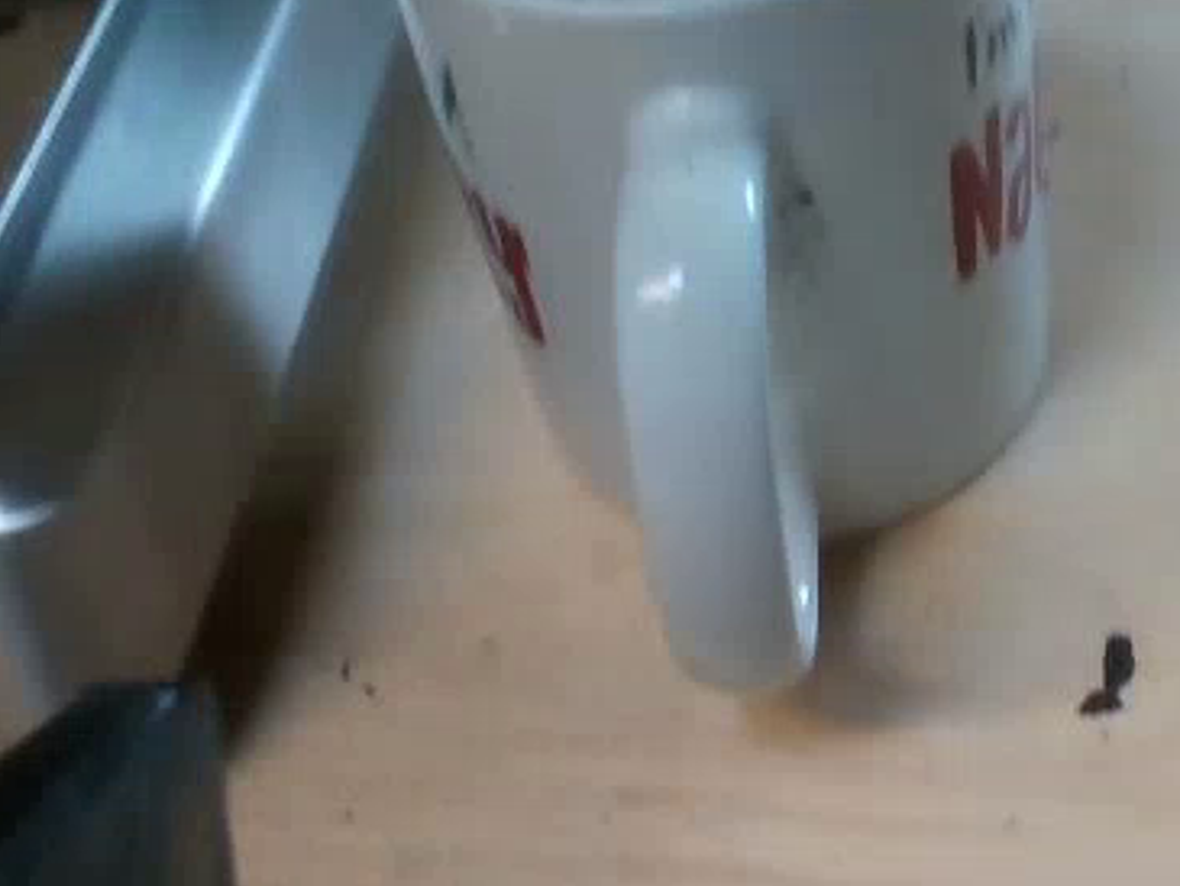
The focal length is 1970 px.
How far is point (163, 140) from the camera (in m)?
0.28
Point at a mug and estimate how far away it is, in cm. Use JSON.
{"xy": [732, 72], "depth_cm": 22.2}
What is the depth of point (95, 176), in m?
0.27
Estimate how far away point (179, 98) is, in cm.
28.5
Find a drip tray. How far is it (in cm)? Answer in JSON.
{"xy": [59, 328], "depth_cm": 25.3}
